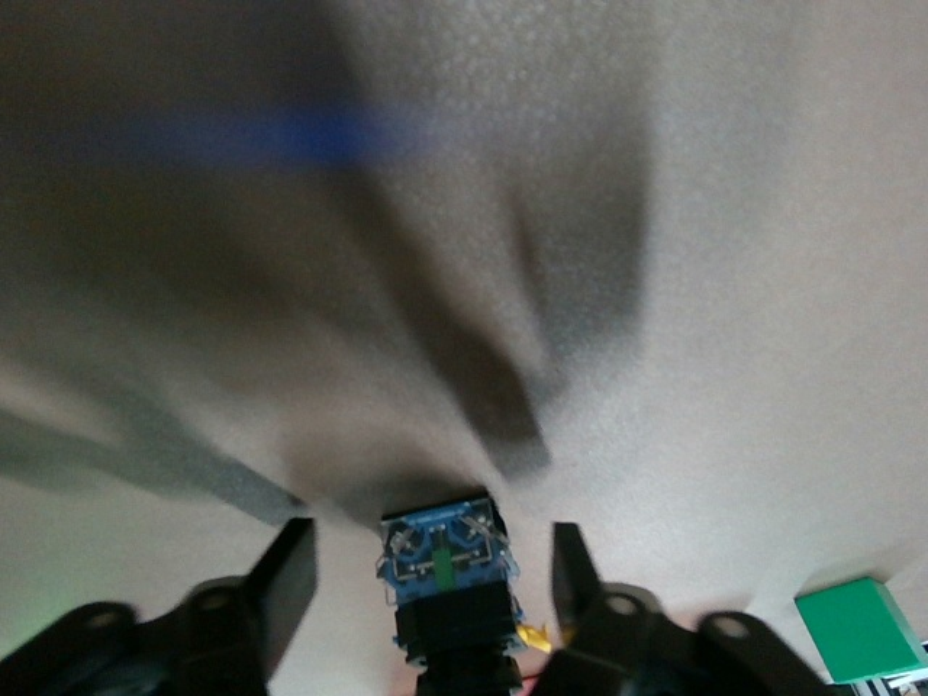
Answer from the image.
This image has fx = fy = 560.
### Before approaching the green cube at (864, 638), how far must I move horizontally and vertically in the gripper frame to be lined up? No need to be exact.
right 0.26 m; down 0.13 m

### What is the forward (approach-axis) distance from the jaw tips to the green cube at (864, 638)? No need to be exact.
0.17 m

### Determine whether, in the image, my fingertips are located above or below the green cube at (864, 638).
above

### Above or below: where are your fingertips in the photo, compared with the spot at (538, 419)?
below

